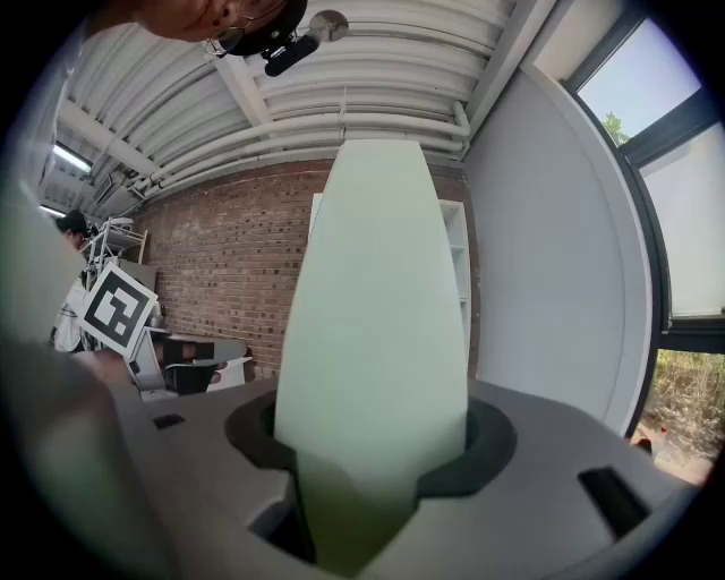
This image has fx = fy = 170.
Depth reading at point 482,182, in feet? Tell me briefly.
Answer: Roughly 4.0 ft from the viewpoint.
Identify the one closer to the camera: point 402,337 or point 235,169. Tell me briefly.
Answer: Point 402,337 is nearer.
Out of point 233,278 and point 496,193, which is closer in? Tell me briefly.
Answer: It looks like point 496,193 is nearer.
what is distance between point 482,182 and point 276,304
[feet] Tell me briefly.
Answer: Just about 6.7 ft.
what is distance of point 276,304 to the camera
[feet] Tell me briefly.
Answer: 4.2 ft, roughly.
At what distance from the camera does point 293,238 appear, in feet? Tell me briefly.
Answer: Approximately 4.4 ft.
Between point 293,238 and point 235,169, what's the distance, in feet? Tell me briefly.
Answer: Best guess: 4.0 ft.
